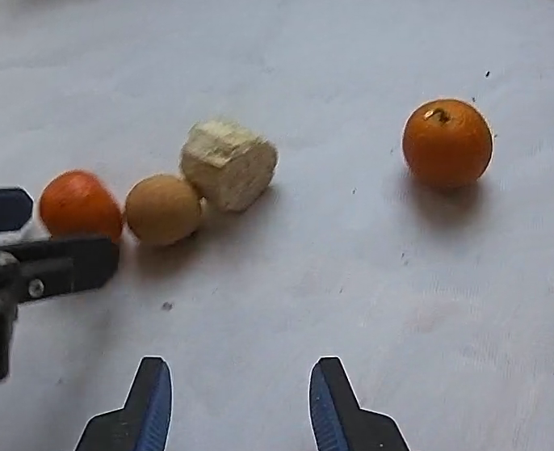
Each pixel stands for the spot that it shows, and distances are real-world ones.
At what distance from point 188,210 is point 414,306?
0.270ft

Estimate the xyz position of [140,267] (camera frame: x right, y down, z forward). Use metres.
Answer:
(-0.051, 0.016, 0.180)

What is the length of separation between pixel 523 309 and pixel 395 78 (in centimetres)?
11.5

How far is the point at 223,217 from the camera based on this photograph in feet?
0.61

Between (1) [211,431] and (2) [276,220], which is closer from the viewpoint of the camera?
(1) [211,431]

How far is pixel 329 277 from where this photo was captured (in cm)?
16.6

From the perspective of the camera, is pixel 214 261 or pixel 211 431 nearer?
pixel 211 431

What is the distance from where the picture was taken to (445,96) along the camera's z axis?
0.662ft

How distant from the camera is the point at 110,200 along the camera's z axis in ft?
0.56

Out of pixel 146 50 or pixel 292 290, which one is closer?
pixel 292 290

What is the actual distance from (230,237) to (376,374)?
0.237 feet

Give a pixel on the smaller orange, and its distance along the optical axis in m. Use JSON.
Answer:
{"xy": [448, 145], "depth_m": 0.157}

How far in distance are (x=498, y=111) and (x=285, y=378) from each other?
0.457 ft

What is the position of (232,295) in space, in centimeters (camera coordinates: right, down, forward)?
(-1.5, 2.4, 16.8)

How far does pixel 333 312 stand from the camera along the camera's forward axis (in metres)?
0.16

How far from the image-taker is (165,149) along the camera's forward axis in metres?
0.21

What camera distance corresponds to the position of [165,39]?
0.26 meters

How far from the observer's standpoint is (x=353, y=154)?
0.19m
